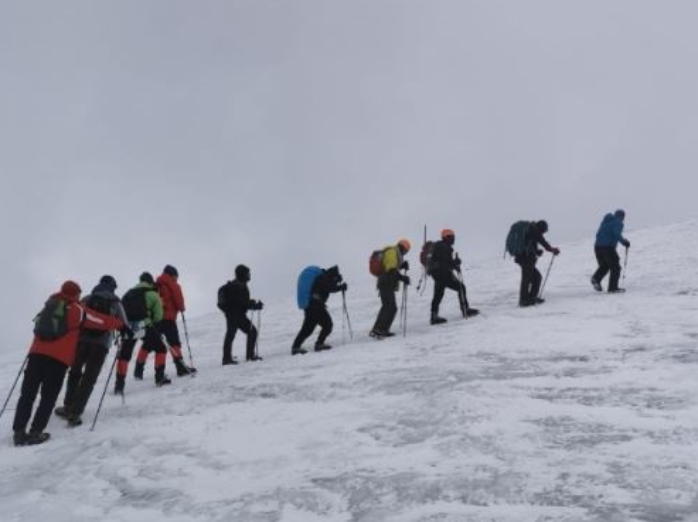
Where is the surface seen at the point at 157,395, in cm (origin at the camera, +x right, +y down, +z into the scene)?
(-302, 213, 1138)

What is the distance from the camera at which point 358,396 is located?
9.48m

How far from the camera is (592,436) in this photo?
6.92m

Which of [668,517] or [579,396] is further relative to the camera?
[579,396]

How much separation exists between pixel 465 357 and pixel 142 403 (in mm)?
4880

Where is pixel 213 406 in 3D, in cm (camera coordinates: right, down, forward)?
(-188, 201, 1001)

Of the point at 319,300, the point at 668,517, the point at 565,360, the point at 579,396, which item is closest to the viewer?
the point at 668,517

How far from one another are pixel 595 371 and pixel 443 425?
2.72 metres

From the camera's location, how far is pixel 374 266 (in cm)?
1451

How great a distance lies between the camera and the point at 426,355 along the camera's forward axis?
38.4 ft

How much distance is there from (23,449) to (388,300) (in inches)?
301

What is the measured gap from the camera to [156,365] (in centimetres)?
1238

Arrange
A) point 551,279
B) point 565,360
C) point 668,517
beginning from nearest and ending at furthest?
point 668,517 < point 565,360 < point 551,279

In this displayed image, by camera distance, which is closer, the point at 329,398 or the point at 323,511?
the point at 323,511

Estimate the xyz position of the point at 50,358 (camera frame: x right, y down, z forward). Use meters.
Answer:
(-3.82, 1.26, 9.08)

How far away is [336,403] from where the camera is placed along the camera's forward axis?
364 inches

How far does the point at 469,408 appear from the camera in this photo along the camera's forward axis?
815 centimetres

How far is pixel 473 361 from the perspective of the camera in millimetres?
10729

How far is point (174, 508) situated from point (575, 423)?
12.7 ft

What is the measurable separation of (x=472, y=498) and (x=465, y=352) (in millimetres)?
5754

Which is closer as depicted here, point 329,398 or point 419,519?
point 419,519

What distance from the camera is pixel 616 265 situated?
16784 mm

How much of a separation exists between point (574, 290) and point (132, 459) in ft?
42.1
